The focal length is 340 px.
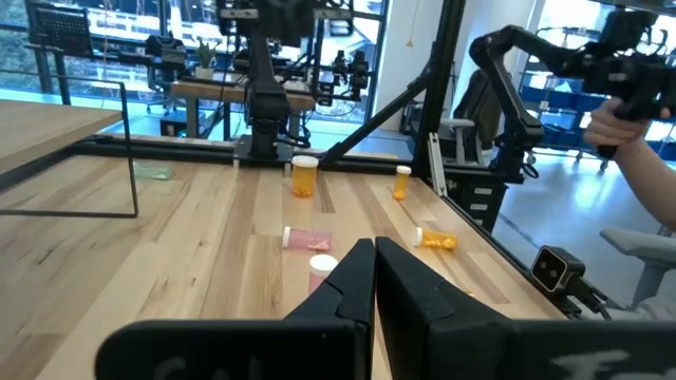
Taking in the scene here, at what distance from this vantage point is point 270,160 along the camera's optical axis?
737 mm

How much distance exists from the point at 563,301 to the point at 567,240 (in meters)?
2.688

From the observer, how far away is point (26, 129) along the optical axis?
302mm

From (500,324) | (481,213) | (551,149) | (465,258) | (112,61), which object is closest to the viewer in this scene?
(500,324)

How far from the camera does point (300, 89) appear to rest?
88.92 inches

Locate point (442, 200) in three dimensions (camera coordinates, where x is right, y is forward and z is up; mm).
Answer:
(207, 702, -14)

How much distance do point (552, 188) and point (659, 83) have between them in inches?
151.30

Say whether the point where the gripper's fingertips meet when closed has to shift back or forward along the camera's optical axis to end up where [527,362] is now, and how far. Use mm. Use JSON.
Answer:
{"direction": "back", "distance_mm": 74}

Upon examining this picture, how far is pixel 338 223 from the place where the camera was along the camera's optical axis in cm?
54.3

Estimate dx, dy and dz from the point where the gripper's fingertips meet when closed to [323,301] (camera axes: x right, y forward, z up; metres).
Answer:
(-0.013, -0.044, -0.002)

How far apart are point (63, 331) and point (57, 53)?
4.459 m

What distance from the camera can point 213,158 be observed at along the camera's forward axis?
73.3 centimetres

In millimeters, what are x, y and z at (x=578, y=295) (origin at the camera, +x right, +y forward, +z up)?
(281, 401, -121)

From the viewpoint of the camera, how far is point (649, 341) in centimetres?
3.5

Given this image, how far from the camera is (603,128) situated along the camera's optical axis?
0.492 meters

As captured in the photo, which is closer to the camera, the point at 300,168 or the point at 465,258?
the point at 465,258

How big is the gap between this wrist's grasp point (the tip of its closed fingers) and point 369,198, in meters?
0.549

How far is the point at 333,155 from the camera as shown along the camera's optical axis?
2.575ft

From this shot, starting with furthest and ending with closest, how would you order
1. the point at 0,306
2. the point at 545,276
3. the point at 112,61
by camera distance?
the point at 112,61
the point at 545,276
the point at 0,306

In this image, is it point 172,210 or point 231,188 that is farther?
point 231,188

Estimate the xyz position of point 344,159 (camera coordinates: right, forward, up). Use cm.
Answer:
(0.8, 81.6, 7.9)

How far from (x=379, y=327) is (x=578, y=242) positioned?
2.911 metres

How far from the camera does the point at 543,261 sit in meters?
0.432

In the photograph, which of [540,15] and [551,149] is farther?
[551,149]

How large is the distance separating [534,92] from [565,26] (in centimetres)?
82.8

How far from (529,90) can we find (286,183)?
4.909 metres

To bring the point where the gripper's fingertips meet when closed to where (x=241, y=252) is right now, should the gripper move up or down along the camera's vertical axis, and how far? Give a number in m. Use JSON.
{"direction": "down", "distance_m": 0.056}
